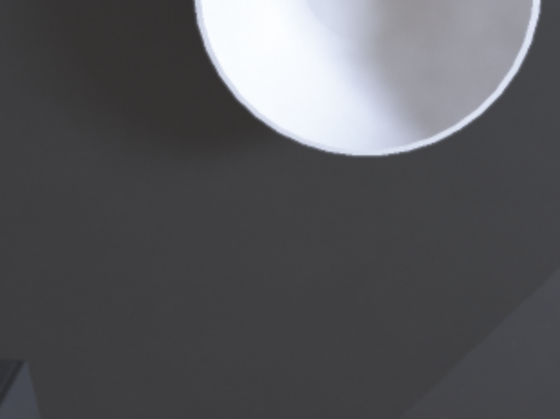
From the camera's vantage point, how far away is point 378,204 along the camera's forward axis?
1.362 ft

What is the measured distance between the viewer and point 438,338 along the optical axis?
0.466 m

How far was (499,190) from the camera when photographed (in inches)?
15.72

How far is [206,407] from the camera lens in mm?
528

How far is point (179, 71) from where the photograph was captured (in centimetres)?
38.4

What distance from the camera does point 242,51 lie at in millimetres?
341

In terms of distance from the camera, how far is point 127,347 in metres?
0.504

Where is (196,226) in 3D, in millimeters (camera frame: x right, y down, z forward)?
(-51, 10, 440)

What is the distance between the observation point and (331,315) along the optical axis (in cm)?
46.6

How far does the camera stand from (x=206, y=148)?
409 mm
